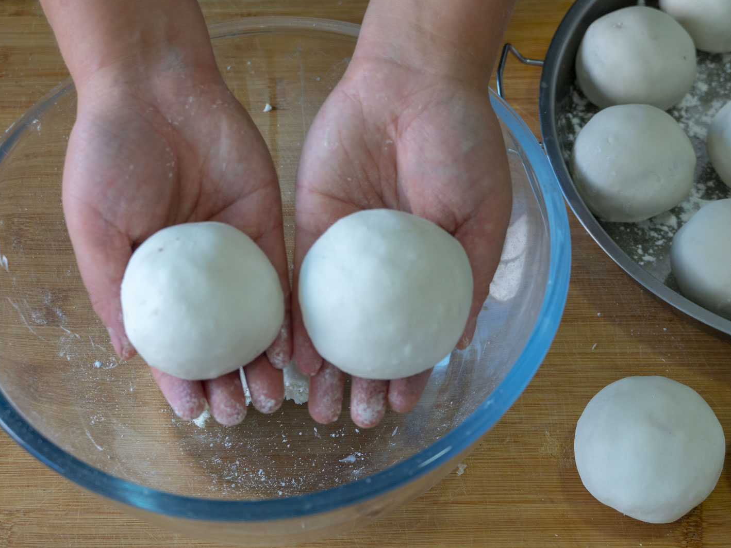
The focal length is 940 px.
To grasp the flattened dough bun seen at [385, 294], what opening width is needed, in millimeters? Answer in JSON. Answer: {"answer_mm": 71}
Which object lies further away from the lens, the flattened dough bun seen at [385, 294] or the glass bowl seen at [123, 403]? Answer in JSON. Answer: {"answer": "glass bowl"}
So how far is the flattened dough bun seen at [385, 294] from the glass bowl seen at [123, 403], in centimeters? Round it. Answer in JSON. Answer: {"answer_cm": 16}
